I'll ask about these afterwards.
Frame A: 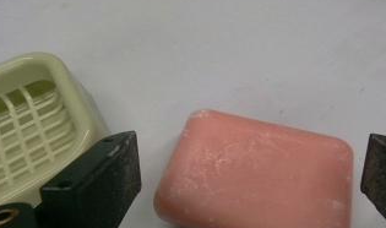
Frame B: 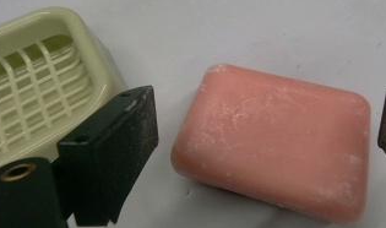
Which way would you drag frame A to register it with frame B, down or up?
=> up
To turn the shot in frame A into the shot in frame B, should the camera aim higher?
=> no
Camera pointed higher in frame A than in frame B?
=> yes
